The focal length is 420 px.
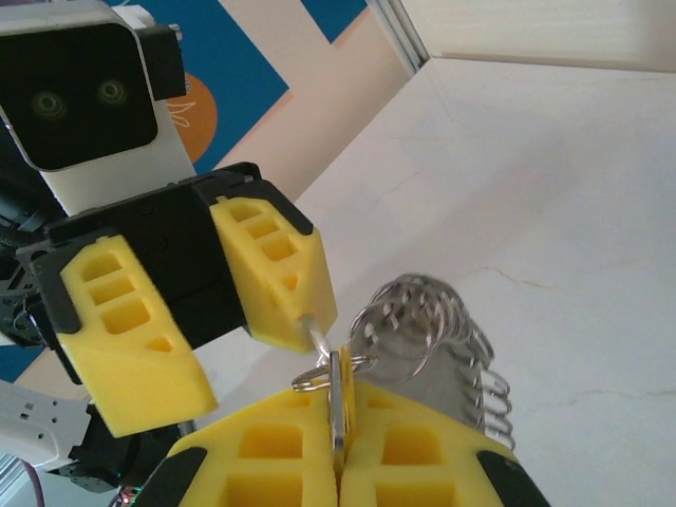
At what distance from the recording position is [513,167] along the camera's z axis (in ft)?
1.668

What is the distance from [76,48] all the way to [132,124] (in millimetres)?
28

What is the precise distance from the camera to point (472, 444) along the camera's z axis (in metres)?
0.065

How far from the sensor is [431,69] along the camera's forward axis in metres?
0.754

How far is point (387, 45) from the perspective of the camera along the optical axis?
800 mm

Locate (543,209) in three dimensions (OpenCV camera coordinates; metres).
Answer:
(0.226, -0.048, 0.449)

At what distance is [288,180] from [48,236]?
0.689 m

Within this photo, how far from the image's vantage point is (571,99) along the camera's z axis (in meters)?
0.513

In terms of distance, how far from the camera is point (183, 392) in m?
0.098

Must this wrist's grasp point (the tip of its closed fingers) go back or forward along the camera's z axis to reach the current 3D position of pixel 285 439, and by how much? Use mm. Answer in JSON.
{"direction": "back", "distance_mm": 22}

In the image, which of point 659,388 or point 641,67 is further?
point 641,67

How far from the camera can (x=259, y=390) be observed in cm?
54.7

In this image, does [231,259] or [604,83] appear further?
[604,83]

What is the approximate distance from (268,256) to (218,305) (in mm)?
58

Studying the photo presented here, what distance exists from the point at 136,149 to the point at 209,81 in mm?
593

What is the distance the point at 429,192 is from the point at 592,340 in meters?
0.286

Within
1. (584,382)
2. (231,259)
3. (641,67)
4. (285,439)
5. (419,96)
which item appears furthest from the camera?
(419,96)

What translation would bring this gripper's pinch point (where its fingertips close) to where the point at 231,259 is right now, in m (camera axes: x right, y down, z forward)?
(-0.038, -0.032, 0.053)

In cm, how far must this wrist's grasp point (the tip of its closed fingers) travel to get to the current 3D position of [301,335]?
2.7

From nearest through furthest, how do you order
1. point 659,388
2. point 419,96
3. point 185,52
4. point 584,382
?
point 659,388
point 584,382
point 185,52
point 419,96

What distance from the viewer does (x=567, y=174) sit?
45.6cm

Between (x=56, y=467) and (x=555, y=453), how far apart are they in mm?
497

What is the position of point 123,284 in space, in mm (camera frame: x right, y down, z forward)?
(-61, 9, 118)

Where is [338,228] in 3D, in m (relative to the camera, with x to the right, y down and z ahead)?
(0.004, -0.038, 0.645)

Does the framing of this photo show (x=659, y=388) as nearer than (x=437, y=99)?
Yes

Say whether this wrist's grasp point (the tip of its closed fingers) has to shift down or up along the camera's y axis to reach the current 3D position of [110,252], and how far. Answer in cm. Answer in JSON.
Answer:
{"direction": "up", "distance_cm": 3.4}

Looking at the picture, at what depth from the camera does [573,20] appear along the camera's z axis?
512 mm
